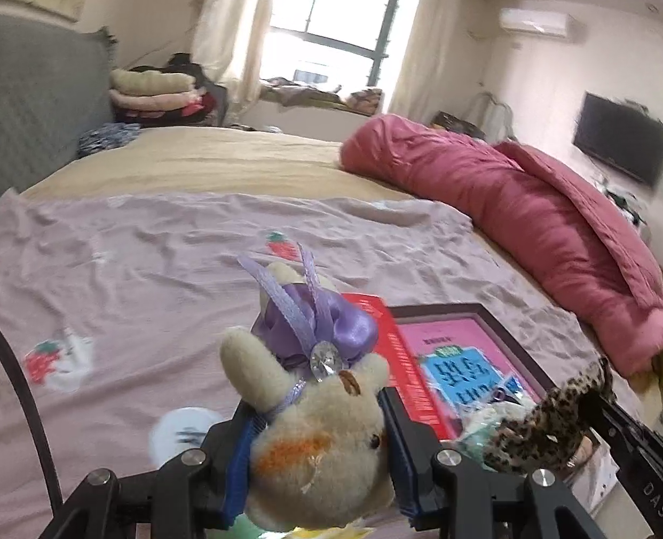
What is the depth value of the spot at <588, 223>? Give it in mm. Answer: 645 millimetres, roughly.
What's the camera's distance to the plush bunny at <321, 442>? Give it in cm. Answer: 8.1 centimetres or so.
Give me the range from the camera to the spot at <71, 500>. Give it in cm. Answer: Depth: 4.5 centimetres.
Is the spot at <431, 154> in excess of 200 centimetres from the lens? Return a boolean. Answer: False
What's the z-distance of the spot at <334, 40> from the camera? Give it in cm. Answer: It's about 302.1 centimetres away.
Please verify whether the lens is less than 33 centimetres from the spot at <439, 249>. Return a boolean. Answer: False
